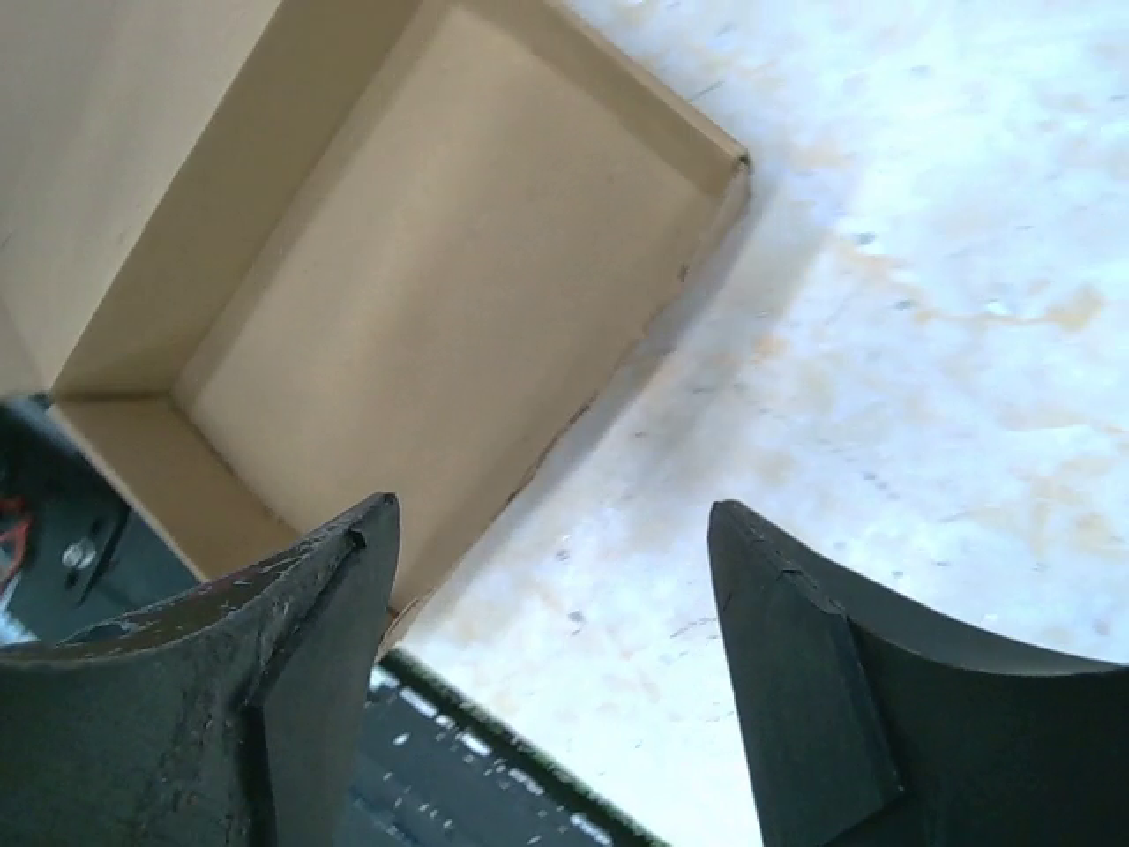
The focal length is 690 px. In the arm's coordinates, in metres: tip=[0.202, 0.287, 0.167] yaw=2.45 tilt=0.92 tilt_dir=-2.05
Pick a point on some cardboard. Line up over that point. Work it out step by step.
Cardboard: pixel (436, 207)
Going straight down, the gripper lands at: (645, 483)
Error right in the picture ≈ -0.097 m
Error up in the picture ≈ 0.126 m
Picture right, in the arm's axes = (cos(yaw), sin(yaw)) = (cos(2.45), sin(2.45)) = (-0.770, 0.638)
Picture up, in the arm's axes = (-sin(yaw), cos(yaw)) = (-0.638, -0.770)
Move = error right × picture right + error up × picture up = -0.097 × (-0.770, 0.638) + 0.126 × (-0.638, -0.770) = (-0.006, -0.159) m
New position = tip + move = (0.202, 0.287) + (-0.006, -0.159) = (0.196, 0.128) m
Distance to move = √((-0.006)² + (-0.159)²) = 0.159 m
Lined up already (within 0.02 m)? 0.159 ≥ 0.02, so no
